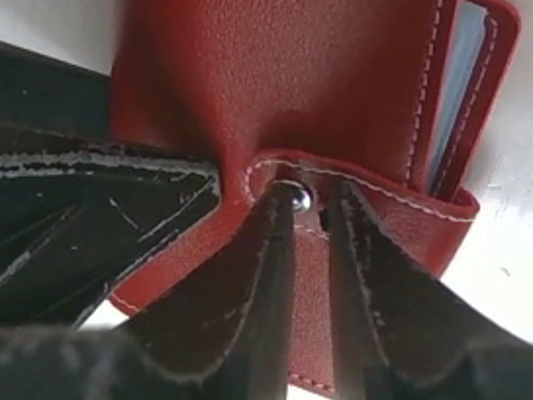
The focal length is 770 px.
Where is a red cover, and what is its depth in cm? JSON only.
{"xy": [283, 55], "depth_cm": 15.4}
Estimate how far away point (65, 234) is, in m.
0.140
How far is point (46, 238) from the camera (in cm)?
13.7
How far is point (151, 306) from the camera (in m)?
0.091
